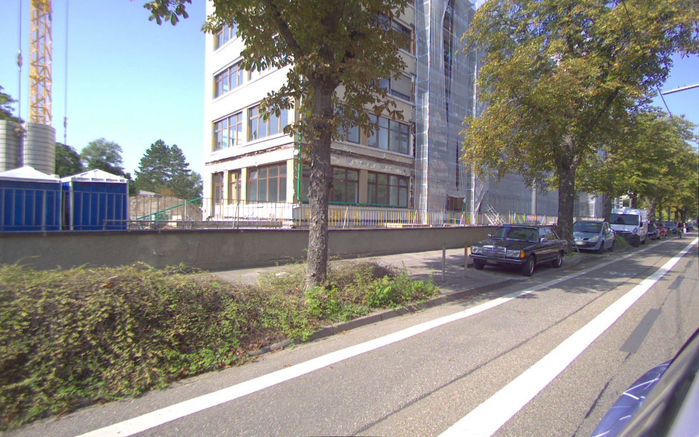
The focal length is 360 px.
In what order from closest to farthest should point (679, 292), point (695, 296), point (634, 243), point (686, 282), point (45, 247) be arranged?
point (45, 247) < point (695, 296) < point (679, 292) < point (686, 282) < point (634, 243)

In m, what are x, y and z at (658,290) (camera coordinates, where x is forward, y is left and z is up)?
(7.78, -6.74, -1.58)

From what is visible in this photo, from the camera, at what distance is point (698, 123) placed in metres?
32.9

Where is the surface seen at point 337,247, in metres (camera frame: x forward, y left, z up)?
(11.65, 0.24, -1.02)

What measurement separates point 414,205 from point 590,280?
2100 cm

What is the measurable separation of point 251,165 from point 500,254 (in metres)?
18.8

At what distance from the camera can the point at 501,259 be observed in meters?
10.4

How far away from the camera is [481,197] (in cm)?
3292

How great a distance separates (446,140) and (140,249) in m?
26.8

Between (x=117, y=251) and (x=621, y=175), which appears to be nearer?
(x=117, y=251)

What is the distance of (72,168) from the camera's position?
67059 mm

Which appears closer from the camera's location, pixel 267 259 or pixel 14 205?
pixel 14 205

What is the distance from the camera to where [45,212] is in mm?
7548

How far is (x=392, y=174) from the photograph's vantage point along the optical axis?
94.4 ft

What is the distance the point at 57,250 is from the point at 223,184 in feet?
72.5

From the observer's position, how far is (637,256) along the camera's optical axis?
53.4 feet

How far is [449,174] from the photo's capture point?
30499 millimetres

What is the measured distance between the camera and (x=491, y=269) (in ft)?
37.3

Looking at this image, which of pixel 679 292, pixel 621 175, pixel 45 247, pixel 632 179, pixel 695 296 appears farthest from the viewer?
pixel 632 179

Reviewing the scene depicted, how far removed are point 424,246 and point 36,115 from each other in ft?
90.9

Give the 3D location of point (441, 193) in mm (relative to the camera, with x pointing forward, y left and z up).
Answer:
(29803, -8002, 1662)

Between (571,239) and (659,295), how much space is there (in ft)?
27.1
